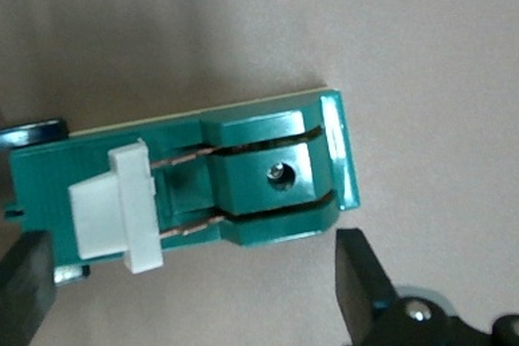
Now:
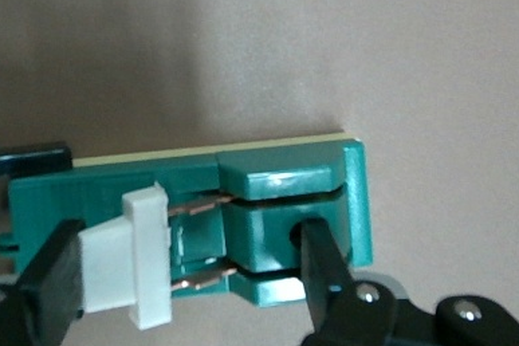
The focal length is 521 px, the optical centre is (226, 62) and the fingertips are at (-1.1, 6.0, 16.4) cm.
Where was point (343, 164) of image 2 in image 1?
[320, 109]
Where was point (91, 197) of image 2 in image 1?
[85, 159]
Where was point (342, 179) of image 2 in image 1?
[318, 122]
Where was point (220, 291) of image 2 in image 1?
[212, 239]
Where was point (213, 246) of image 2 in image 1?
[202, 197]
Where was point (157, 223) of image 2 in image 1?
[140, 173]
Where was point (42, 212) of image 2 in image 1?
[41, 176]
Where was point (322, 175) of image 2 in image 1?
[294, 117]
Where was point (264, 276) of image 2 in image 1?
[246, 218]
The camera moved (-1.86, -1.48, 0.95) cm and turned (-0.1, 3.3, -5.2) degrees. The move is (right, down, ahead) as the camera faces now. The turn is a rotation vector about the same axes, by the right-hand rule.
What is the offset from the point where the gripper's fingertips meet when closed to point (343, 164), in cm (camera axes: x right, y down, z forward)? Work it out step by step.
Match in image 1: (320, 109)
Lens distortion: small
Without the rotation = (320, 109) rotated by (0.1, -3.3, 5.2) degrees = (285, 115)
Shift in x = 285 - 343 = -58 px
Pixels from centre = 285 - 226 = 59 px
Depth = (focal length × move right - pixels from centre × move ahead) / shift = (521 × (-1.86) - 59 × 0.95) / (-58) = (-969.06 - 56.05) / (-58) = -1025.11 / (-58) = 17.7 cm
Right of the camera = (x - centre x) × depth / focal length = (343 - 226) × 17.7 / 521 = 4.0 cm
Down from the camera = (y - centre y) × depth / focal length = (164 - 62) × 17.7 / 521 = 3.5 cm
From the fingertips = (right, down, depth) - fingertips = (4.0, 3.5, 17.7) - (-1.1, 6.0, 16.4) = (5.1, -2.5, 1.3) cm
Between the fingers? no
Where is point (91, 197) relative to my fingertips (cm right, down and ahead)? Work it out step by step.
Match in image 1: (85, 159)
Lens distortion: small
Without the rotation = (85, 159) rotated by (0.1, -3.3, 5.2) degrees = (44, 145)
Shift in y = 145 - 197 = -52 px
Pixels from centre = 145 - 62 = 83 px
Depth = (focal length × move down - pixels from centre × move ahead) / shift = (521 × (-1.48) - 83 × 0.95) / (-52) = (-771.08 - 78.85) / (-52) = -849.93 / (-52) = 16.3 cm
Right of the camera = (x - centre x) × depth / focal length = (91 - 226) × 16.3 / 521 = -4.2 cm
Down from the camera = (y - centre y) × depth / focal length = (197 - 62) × 16.3 / 521 = 4.2 cm
From the fingertips = (right, down, depth) - fingertips = (-4.2, 4.2, 16.3) - (-1.1, 6.0, 16.4) = (-3.1, -1.8, -0.1) cm
Between the fingers? maybe
